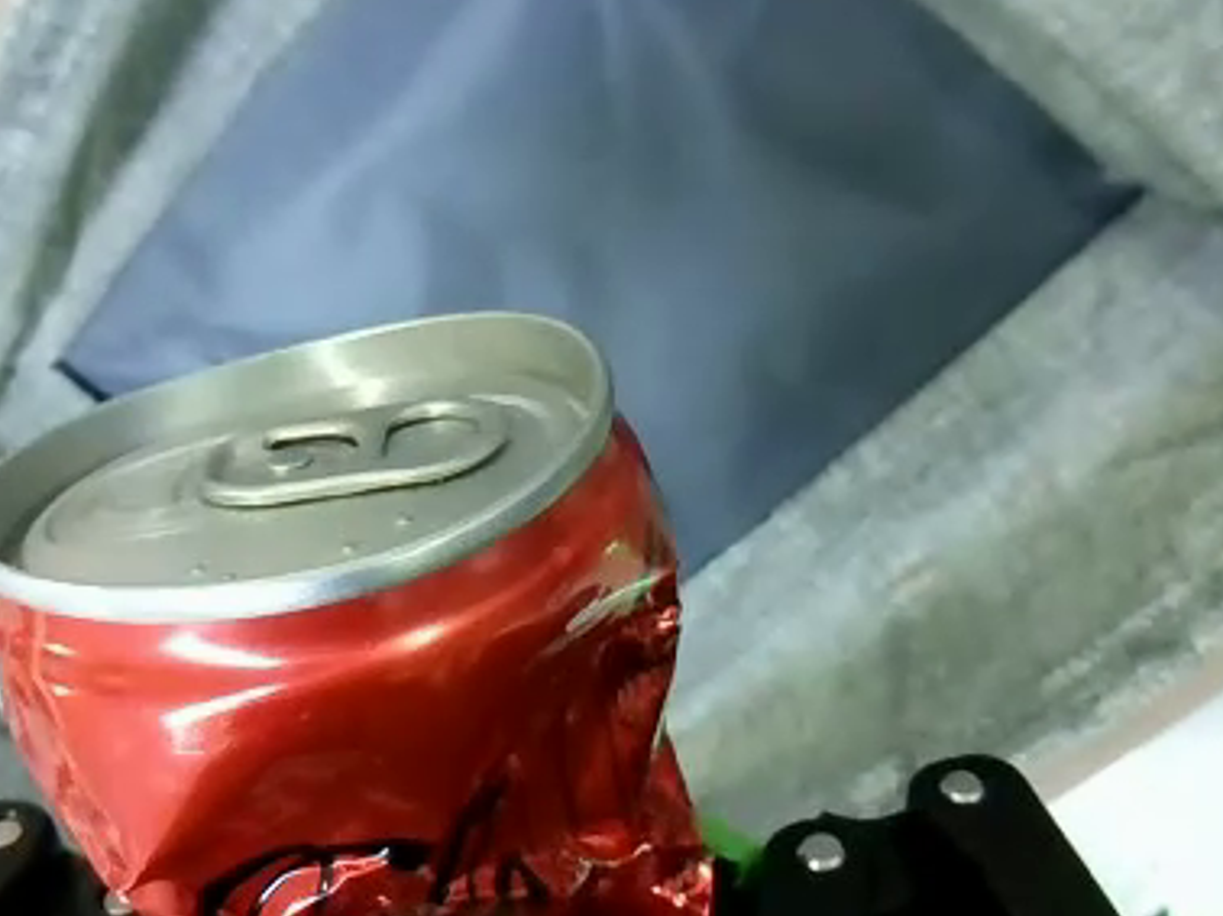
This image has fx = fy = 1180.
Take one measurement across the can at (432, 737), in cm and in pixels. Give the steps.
Physical span ≈ 6.1 cm
Opposite edges: (70, 828), (666, 679)
Span in the image = √((666 - 70)² + (828 - 679)²) = 614 px
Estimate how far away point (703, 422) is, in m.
0.27
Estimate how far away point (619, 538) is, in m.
0.11
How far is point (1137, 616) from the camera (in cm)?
19.2
